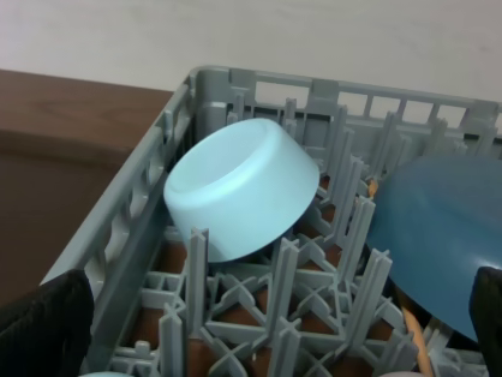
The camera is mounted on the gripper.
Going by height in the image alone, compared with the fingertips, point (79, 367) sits lower.
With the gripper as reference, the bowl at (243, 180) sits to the left.
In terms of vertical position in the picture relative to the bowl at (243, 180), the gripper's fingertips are further down.
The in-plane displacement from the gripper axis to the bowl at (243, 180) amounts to 1.9 cm to the left and 4.1 cm down.
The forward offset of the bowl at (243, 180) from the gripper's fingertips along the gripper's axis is 14.2 cm.
